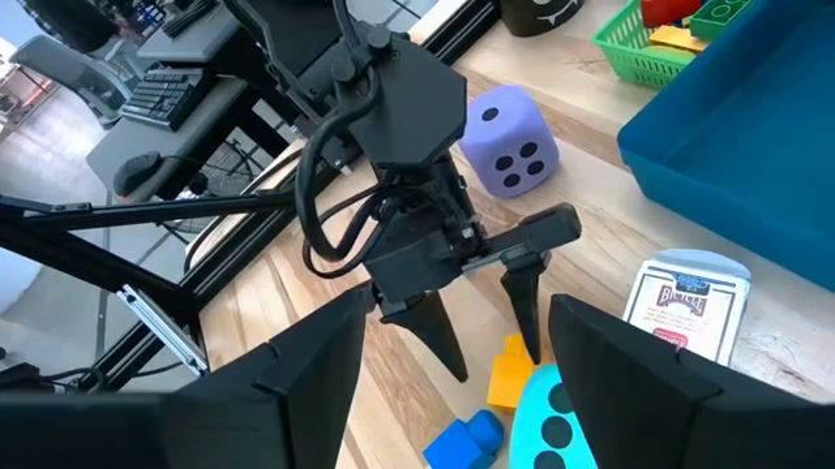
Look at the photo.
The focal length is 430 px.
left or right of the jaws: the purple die Right.
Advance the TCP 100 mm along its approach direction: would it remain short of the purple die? Yes.
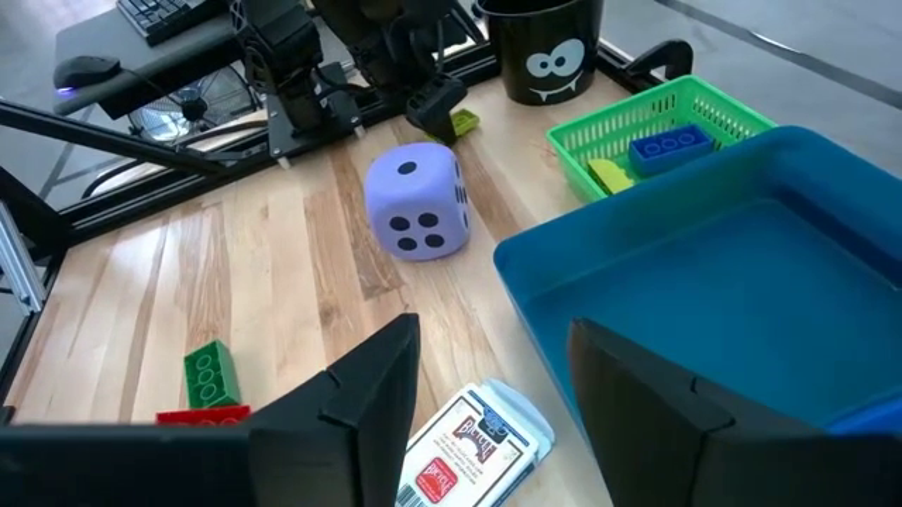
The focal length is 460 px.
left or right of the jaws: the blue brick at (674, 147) Right.
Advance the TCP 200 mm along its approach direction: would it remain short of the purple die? Yes.
